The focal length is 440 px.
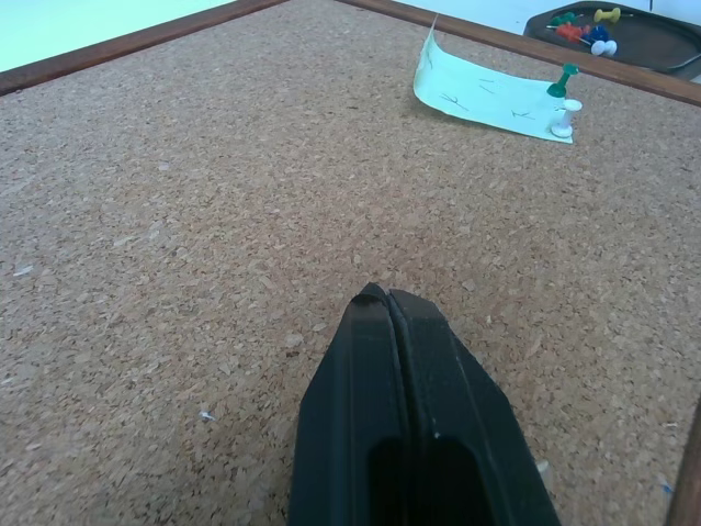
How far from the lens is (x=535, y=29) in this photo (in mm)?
248

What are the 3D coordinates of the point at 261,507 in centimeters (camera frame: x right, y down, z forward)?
(-1.6, 4.5, 7.8)

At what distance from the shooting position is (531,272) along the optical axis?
119mm

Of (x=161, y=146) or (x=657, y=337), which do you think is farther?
(x=161, y=146)

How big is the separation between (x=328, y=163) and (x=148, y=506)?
0.112 metres

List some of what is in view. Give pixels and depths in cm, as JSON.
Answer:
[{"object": "white pushpin", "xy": [564, 118], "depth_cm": 17.1}, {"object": "green note", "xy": [489, 86], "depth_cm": 19.4}, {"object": "green pushpin", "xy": [564, 77], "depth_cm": 18.4}]

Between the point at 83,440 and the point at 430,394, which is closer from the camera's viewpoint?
the point at 430,394

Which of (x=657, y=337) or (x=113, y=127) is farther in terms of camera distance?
(x=113, y=127)

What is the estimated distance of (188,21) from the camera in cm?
23.7

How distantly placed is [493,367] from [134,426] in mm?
79

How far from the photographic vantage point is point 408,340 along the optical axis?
2.99 inches

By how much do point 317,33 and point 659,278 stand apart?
0.202m

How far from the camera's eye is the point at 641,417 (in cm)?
9.2

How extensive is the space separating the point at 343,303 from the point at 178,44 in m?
0.187

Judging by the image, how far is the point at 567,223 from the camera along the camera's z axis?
0.437 ft

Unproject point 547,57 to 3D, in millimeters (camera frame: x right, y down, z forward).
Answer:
(99, -103, 215)

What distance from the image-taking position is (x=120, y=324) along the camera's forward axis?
10.4cm

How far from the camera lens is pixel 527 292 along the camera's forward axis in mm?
114
